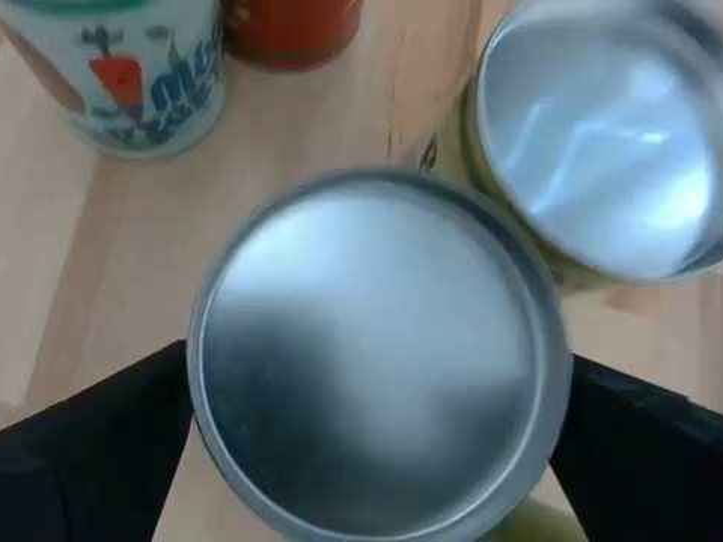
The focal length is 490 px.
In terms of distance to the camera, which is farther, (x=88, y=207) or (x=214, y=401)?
(x=88, y=207)

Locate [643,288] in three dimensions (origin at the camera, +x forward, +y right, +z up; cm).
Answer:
(21.7, 11.9, -0.7)

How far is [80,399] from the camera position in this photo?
2.81 inches

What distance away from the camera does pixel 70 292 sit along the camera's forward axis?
0.16 metres

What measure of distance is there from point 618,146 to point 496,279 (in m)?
0.04

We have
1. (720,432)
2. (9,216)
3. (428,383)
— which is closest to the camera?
(720,432)

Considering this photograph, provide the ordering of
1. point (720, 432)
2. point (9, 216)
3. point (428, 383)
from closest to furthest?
point (720, 432) → point (428, 383) → point (9, 216)

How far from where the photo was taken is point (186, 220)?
0.581 feet

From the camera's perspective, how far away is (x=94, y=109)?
14.0cm

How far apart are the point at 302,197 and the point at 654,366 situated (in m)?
0.19

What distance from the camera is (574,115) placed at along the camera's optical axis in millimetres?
109

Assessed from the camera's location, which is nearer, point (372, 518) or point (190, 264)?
point (372, 518)

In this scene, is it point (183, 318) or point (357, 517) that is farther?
point (183, 318)

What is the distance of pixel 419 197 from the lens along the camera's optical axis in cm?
9.3

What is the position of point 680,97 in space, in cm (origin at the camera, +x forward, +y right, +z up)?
(11.4, 7.0, 3.9)

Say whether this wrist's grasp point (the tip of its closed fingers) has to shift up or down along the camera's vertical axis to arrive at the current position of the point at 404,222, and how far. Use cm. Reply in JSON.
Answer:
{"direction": "up", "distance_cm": 2.8}

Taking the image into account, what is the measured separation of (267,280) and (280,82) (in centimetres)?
13.6

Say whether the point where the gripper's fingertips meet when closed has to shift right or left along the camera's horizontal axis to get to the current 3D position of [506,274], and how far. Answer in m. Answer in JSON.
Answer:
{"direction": "right", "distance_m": 0.026}

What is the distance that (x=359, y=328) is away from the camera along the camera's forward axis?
0.09 m

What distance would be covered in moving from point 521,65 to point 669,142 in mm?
37

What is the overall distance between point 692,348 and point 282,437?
8.03 inches

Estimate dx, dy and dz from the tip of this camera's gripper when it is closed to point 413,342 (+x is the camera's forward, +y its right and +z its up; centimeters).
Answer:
(-2.0, 0.8, 0.6)

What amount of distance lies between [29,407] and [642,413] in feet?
0.57

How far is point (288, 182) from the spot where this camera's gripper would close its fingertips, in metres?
0.10

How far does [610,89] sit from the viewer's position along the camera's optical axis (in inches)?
4.37

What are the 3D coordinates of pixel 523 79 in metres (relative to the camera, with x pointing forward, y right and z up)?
(0.108, 0.035, 0.041)

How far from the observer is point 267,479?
0.08 meters
